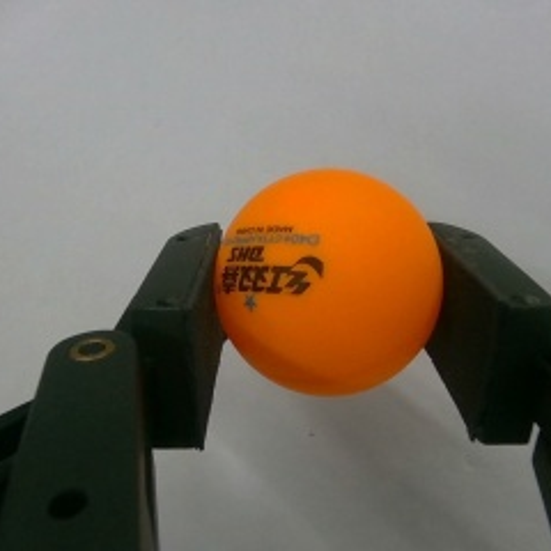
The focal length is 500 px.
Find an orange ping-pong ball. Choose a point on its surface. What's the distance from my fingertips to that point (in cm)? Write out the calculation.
Where the fingertips would meet: at (325, 304), depth ≈ 11.2 cm
Orange ping-pong ball: at (329, 269), depth ≈ 7.6 cm
Forward = object depth - fingertip depth = 7.6 - 11.2 = -3.6 cm
Right of the fingertips ≈ -0.2 cm
Down from the fingertips ≈ -0.7 cm
Straight-line distance = √(forward² + right² + down²) = √((-3.6)² + (-0.2)² + (-0.7)²) = 3.7 cm
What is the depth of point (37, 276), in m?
0.174
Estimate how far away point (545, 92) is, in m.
0.178
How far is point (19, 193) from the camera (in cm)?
19.5
